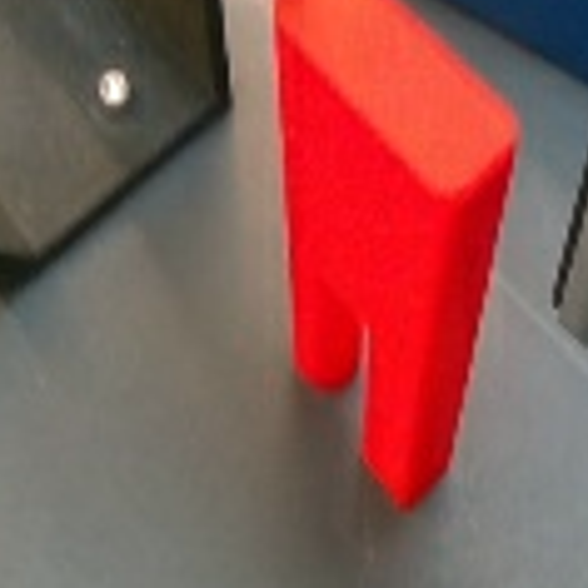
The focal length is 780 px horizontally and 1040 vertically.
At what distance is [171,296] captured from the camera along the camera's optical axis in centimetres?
24.1

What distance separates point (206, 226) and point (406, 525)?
0.314ft

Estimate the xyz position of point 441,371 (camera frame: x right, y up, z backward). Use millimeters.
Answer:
(31, -12, -164)

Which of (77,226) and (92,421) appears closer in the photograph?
(92,421)

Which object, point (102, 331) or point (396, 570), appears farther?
point (102, 331)

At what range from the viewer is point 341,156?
0.148 m

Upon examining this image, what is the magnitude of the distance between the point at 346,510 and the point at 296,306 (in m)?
0.043

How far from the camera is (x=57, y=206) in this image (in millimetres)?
248

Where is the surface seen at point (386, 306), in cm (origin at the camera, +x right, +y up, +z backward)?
(1.9, -0.2, -16.0)

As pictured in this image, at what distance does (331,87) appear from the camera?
0.139m

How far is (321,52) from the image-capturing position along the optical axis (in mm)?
140

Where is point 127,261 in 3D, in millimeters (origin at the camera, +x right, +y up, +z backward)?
(-51, 8, -247)

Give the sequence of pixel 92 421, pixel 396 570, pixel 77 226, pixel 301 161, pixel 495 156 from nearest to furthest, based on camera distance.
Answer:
pixel 495 156 → pixel 301 161 → pixel 396 570 → pixel 92 421 → pixel 77 226

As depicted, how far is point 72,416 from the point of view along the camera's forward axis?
0.226 m

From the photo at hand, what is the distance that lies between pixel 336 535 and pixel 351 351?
3.7cm

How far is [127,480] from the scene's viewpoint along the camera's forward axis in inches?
8.53

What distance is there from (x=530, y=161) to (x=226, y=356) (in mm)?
114

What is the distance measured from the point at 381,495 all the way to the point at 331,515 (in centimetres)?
1.4

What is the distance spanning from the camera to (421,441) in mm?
184

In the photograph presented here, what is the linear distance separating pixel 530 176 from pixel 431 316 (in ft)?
0.405

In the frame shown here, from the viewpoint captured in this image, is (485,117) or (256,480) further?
(256,480)

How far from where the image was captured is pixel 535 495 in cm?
20.9

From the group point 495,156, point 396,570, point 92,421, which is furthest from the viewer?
point 92,421
